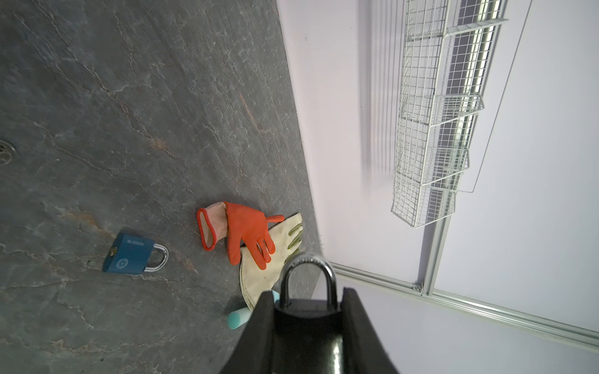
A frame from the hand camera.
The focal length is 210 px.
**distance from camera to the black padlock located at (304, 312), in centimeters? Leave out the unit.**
8.2

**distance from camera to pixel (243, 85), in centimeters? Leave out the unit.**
37.7

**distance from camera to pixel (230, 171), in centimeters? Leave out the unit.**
36.9

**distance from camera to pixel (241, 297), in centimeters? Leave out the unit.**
42.2

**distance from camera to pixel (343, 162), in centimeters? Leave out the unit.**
63.5

